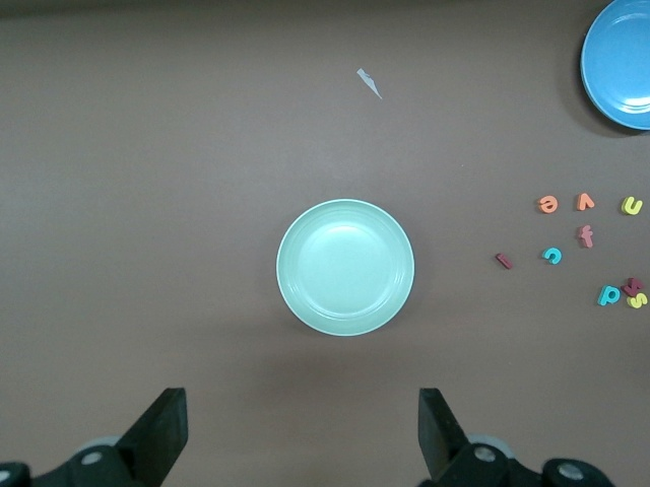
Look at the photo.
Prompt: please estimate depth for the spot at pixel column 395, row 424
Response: 604 mm

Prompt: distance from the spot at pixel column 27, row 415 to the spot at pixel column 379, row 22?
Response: 794 mm

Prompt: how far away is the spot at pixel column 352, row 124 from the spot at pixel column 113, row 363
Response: 511 mm

